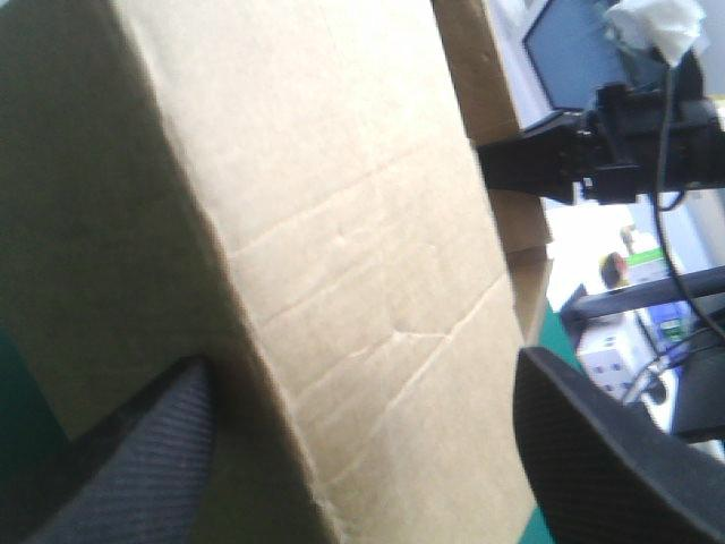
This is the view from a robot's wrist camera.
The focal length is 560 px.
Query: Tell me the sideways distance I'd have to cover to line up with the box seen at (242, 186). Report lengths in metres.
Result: 0.026m to the left.
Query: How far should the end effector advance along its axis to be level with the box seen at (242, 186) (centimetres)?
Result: Close to 1.8cm.
